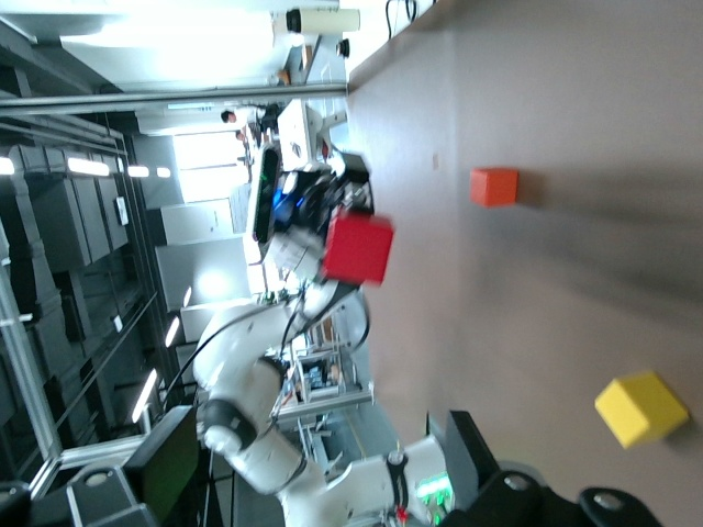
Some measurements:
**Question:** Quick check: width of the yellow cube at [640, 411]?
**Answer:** 6.7 centimeters

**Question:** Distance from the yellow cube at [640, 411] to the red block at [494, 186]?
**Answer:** 32.9 centimeters

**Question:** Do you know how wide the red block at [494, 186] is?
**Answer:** 6.6 centimeters

